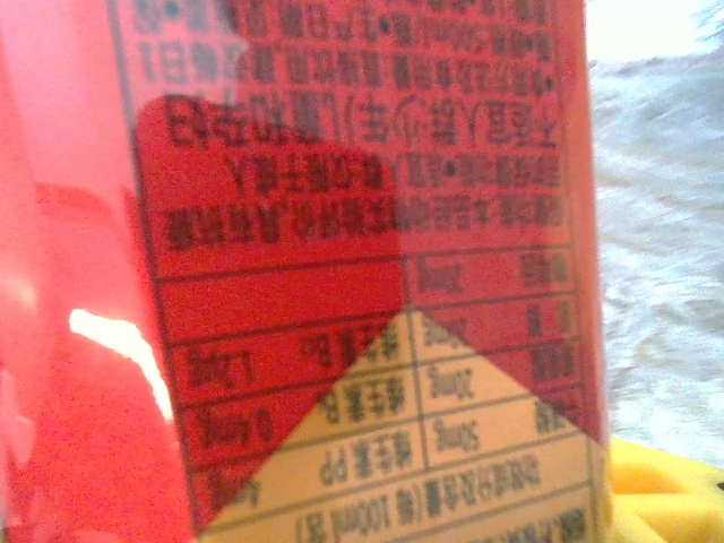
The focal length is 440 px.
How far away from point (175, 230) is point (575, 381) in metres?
0.049

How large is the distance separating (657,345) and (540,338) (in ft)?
0.940

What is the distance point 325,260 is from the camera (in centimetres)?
4.5

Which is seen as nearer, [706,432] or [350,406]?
[350,406]

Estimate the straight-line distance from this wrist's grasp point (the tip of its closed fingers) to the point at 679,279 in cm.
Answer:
29.7

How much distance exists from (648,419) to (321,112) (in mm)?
299

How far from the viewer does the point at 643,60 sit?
400 mm

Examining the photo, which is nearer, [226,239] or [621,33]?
[226,239]

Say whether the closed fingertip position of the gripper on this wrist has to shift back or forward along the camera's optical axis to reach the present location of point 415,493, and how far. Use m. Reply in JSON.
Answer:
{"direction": "back", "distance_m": 0.047}

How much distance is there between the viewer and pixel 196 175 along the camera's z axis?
0.040 m

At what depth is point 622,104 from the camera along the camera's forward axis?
382 mm

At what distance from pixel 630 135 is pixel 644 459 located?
375 mm

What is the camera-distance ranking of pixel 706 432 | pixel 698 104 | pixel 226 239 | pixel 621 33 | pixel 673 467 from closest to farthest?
pixel 226 239
pixel 673 467
pixel 706 432
pixel 698 104
pixel 621 33

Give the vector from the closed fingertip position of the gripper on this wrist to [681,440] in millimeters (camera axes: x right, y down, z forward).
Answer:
(184, 63, 160)

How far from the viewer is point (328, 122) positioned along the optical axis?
4.6 cm

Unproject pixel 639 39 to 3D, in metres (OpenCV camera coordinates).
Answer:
(0.245, -0.207, 0.387)

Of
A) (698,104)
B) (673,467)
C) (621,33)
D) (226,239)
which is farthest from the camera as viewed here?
(621,33)

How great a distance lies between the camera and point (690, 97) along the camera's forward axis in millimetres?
366

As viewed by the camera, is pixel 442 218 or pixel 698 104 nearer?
pixel 442 218

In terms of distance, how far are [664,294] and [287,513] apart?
0.329m

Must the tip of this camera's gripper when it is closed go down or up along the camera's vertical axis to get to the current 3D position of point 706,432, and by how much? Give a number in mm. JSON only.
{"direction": "down", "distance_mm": 58}

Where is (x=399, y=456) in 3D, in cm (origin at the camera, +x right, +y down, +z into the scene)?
(0.4, 2.0, 4.7)

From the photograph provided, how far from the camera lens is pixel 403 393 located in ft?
0.155

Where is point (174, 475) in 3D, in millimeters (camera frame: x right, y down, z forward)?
(-16, 18, 38)

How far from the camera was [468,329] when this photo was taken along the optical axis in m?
0.050

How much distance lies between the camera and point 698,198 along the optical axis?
1.056ft
